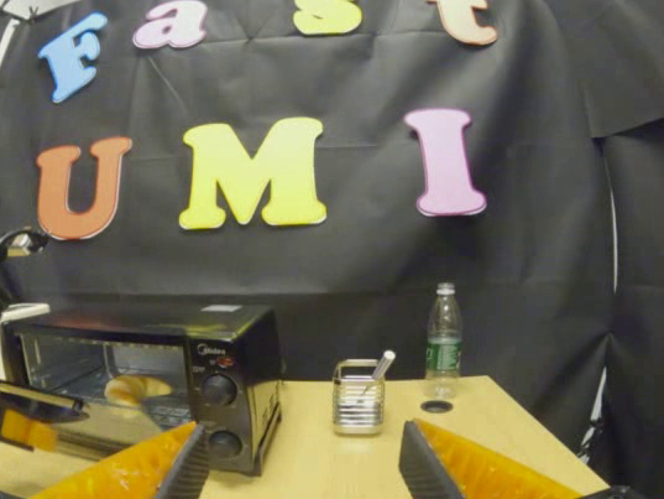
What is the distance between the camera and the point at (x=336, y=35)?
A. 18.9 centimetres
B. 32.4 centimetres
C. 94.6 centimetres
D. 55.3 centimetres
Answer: C. 94.6 centimetres
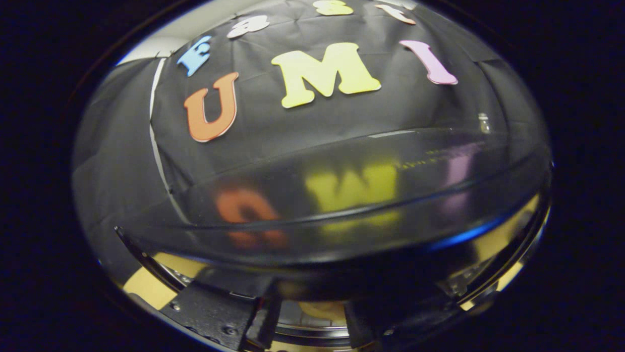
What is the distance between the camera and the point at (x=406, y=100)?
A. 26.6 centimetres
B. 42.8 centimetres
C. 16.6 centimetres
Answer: B. 42.8 centimetres
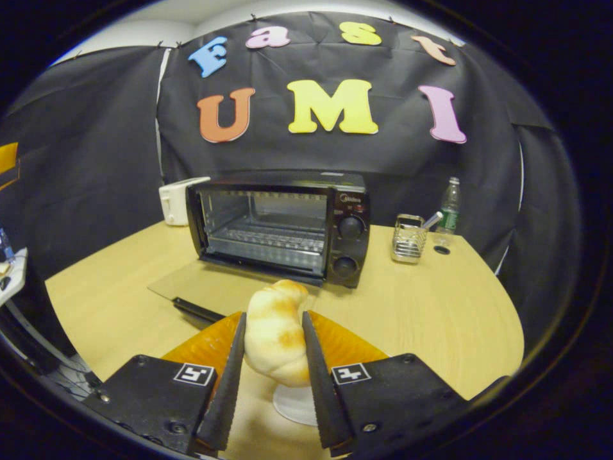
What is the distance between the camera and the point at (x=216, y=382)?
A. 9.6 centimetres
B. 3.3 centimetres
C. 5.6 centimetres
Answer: C. 5.6 centimetres
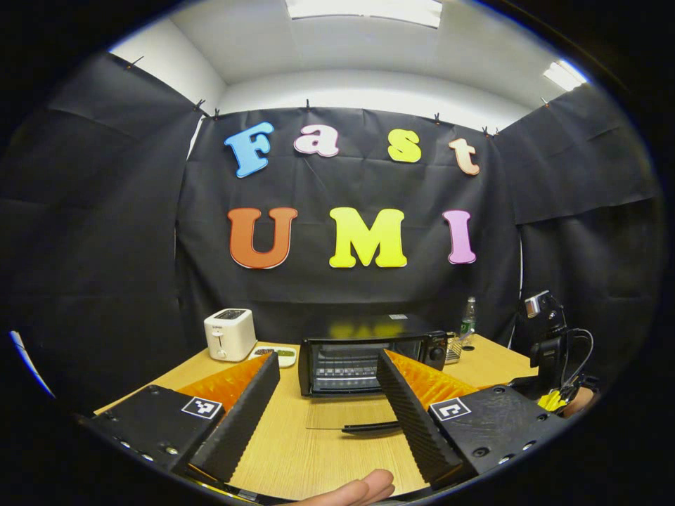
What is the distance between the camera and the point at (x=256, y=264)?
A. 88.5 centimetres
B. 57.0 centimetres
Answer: A. 88.5 centimetres
